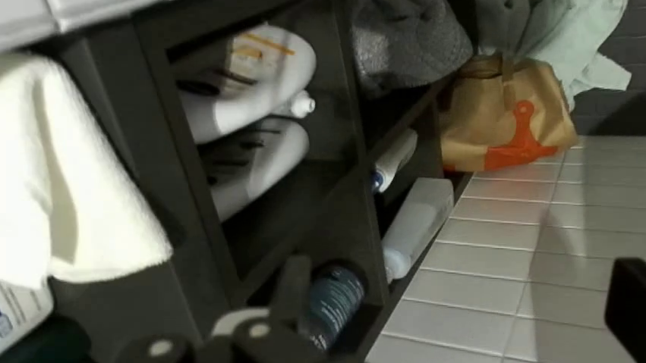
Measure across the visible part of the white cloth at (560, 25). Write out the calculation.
Physical size ≈ 25.0 cm
Endpoints: (478, 28), (617, 23)
Size in the image = √((617 - 478)² + (28 - 23)²) = 139 px
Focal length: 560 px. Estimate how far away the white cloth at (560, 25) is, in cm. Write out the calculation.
Depth = focal length · physical size / size in the image = 560 · 25.0 / 139 = 100.7 cm
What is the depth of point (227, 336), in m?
0.122
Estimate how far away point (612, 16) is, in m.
1.001
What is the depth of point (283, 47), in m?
0.561
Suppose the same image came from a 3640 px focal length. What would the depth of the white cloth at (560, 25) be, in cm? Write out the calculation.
Depth = focal length · physical size / size in the image = 3640 · 25.0 / 139 = 654.7 cm
